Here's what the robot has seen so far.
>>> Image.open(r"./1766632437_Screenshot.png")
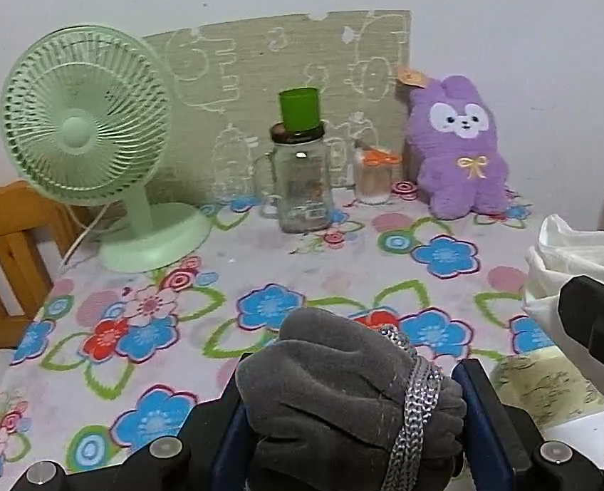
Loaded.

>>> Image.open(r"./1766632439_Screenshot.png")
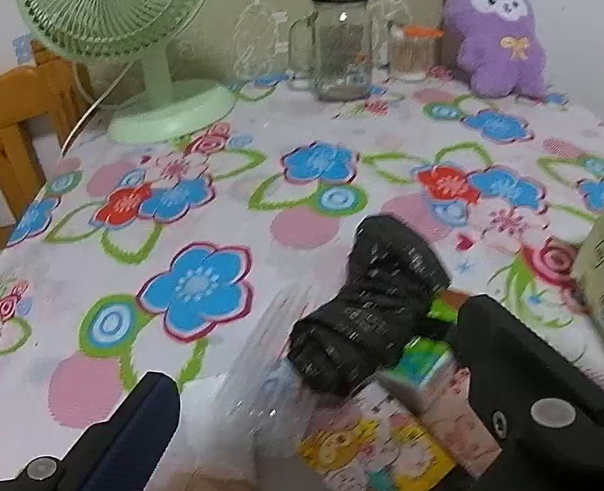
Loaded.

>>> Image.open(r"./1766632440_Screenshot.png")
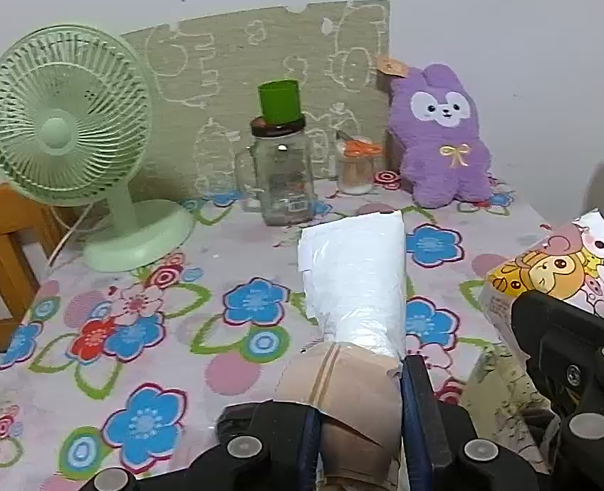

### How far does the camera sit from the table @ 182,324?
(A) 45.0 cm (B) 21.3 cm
(A) 45.0 cm

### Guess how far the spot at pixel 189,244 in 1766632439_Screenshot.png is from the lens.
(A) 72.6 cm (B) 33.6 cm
(B) 33.6 cm

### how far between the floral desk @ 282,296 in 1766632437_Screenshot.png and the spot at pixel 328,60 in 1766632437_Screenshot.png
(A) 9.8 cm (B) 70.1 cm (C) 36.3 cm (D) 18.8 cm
(C) 36.3 cm

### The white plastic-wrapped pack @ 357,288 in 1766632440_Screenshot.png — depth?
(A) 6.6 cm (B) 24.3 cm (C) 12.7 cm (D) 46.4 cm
(C) 12.7 cm

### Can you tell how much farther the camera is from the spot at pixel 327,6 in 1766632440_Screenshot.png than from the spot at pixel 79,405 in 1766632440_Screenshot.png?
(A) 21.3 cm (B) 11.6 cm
(A) 21.3 cm

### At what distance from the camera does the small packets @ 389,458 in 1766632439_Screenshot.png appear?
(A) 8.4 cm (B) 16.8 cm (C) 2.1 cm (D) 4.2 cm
(B) 16.8 cm

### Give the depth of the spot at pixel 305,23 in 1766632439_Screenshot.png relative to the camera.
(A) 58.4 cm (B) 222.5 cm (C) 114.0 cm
(A) 58.4 cm

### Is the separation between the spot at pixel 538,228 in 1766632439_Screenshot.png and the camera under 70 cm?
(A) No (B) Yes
(B) Yes

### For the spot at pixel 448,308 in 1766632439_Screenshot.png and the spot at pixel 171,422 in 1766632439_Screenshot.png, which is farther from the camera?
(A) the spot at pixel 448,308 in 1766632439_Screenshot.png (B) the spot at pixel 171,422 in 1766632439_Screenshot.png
(A) the spot at pixel 448,308 in 1766632439_Screenshot.png

